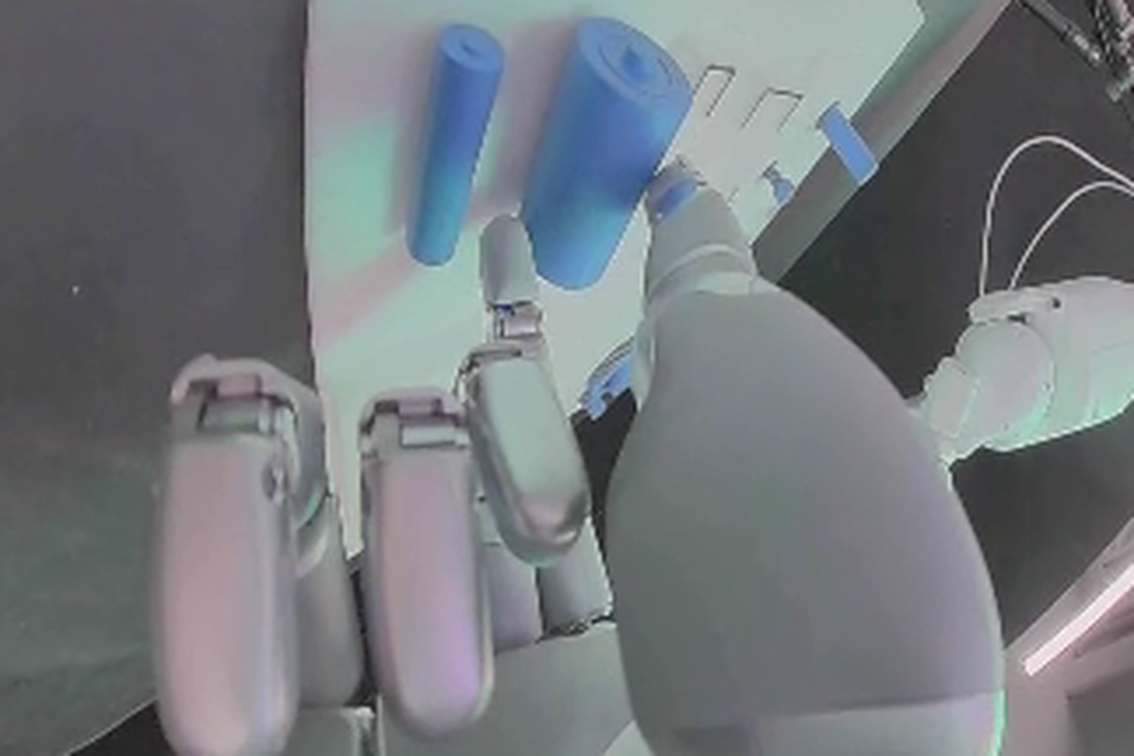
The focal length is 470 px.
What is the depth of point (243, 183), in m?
0.078
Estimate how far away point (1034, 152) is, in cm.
50.4
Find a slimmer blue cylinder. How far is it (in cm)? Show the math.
Pixel: (456, 141)
Edges: (441, 263), (472, 31)
Size in pixels = √((472 − 441)² + (263 − 31)²) = 234 px
Real size ≈ 4.9 cm
Depth = focal length × real size / size in pixels = 470 × 4.9 / 234 = 9.8 cm
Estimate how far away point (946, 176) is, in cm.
59.6
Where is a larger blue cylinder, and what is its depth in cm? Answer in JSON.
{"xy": [607, 152], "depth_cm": 10.9}
